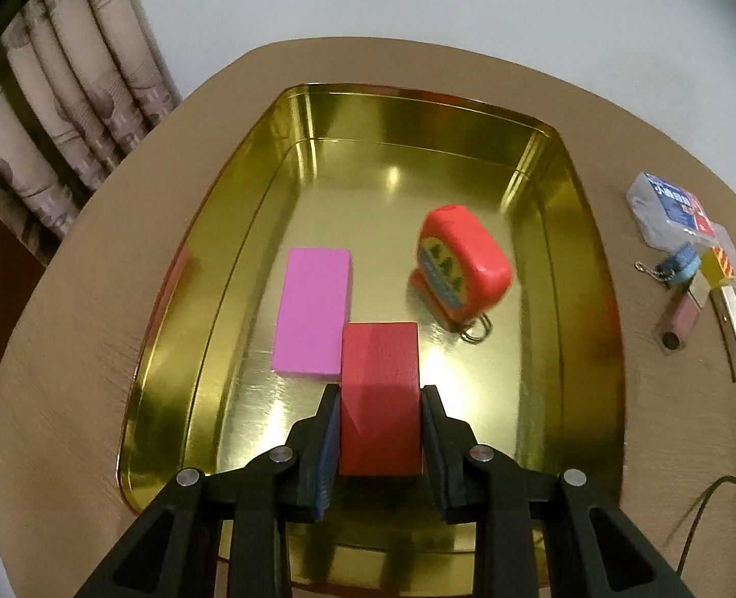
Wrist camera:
Q: please estimate depth for point (327,350)
(Unit: inches) Just the number.
A: 4.7
Q: Tell me how far into the scene point (435,431) sits, measured from the camera. (Unit: inches) Just the number.
A: 3.3
Q: How much deeper does point (312,185) sit in the image than point (264,400) in inches? Just the number.
A: 2.2
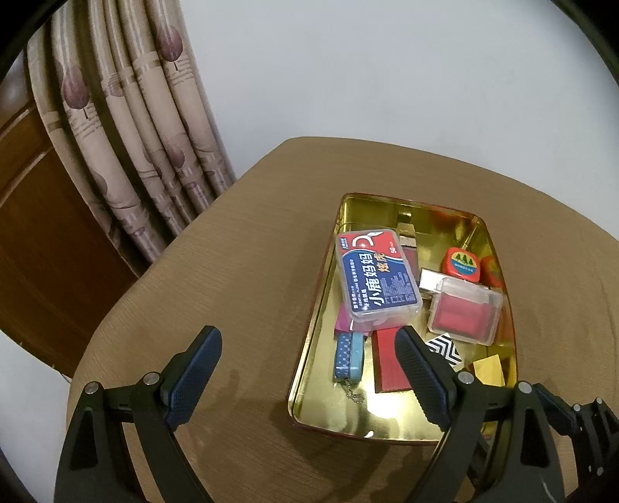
Q: please estimate depth for point (357,259)
(Unit: inches) Just the number.
A: 7.8
Q: Tell me how far into the scene point (426,132) sits, measured from the camera. (Unit: inches) Just the number.
A: 15.5
Q: How much deeper does point (410,161) sit in the image than point (378,333) in inches? Just the number.
A: 9.1
